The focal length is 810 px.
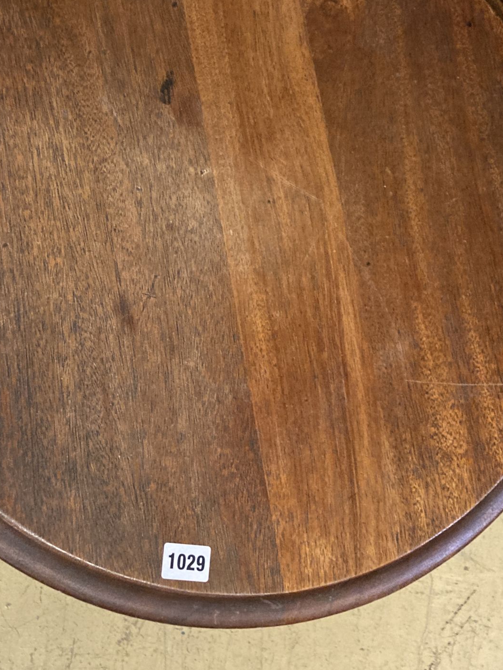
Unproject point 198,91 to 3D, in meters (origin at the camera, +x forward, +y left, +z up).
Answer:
(0.84, 0.06, 0.26)

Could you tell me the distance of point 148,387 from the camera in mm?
788

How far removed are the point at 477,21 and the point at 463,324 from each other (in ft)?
1.21

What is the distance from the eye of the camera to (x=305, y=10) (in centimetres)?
89

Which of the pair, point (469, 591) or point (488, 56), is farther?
point (469, 591)

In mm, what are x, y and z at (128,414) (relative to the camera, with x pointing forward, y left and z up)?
(779, 118, -75)

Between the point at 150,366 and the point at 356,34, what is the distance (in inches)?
17.5

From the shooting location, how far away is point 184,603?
79 cm

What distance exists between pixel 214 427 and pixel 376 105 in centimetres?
40

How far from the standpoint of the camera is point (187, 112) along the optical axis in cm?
84

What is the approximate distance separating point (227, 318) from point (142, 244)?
11 centimetres

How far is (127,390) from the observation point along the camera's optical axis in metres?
0.78

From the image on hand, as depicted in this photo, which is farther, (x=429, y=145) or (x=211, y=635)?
(x=211, y=635)

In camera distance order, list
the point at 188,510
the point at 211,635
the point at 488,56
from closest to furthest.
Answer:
the point at 188,510, the point at 488,56, the point at 211,635

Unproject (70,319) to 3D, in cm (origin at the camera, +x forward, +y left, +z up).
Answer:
(77, 17, 2)

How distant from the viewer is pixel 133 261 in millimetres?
802

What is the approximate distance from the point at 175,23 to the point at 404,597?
1.22 metres

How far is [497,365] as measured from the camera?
891mm

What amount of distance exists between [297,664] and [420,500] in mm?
834

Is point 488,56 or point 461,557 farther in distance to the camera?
point 461,557

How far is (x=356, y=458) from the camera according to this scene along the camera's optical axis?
837 mm

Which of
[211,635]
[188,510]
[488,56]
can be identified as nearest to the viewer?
[188,510]

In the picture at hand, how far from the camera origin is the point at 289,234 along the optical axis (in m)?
0.86
